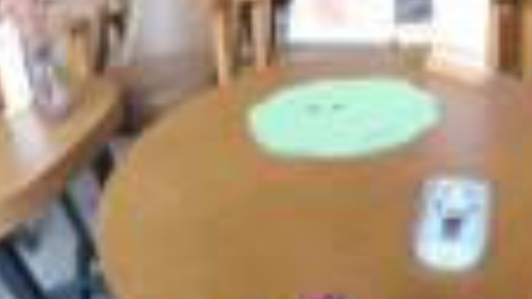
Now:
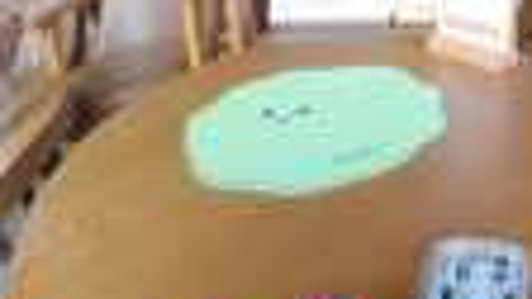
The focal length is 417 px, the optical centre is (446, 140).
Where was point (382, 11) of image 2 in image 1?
[385, 35]
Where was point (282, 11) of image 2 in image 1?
[299, 32]
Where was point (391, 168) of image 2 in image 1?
[402, 143]
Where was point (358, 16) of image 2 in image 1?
[365, 39]
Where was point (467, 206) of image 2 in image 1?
[451, 165]
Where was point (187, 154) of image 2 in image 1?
[253, 133]
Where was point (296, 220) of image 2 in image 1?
[341, 171]
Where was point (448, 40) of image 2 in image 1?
[441, 60]
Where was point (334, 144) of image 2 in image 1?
[363, 129]
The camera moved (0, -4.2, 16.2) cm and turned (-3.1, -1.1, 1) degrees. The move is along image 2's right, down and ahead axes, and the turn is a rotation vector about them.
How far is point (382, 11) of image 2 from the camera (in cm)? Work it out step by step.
Same point in image 1: (385, 35)
Lens distortion: too large to triangulate
Depth by eye ≈ 94.4 cm
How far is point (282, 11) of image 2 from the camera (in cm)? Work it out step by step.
Same point in image 1: (299, 32)
Lens distortion: too large to triangulate
Depth by eye ≈ 92.6 cm
